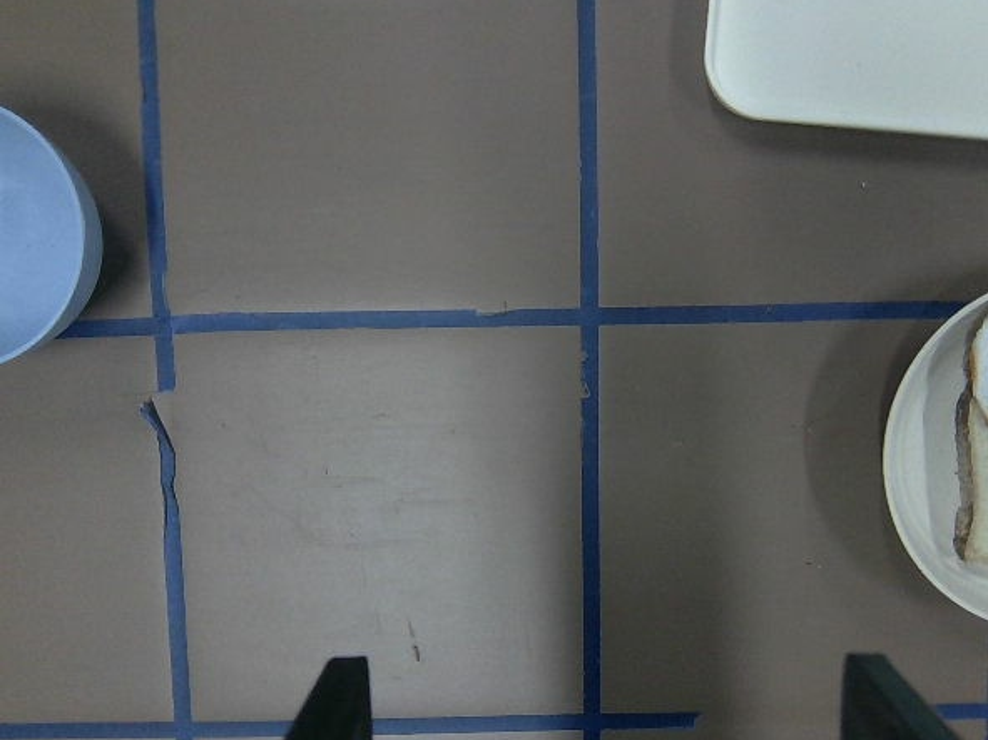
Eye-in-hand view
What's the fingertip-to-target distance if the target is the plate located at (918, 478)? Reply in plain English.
The plate located at (918, 478) is located 35 cm from the end effector's fingertips.

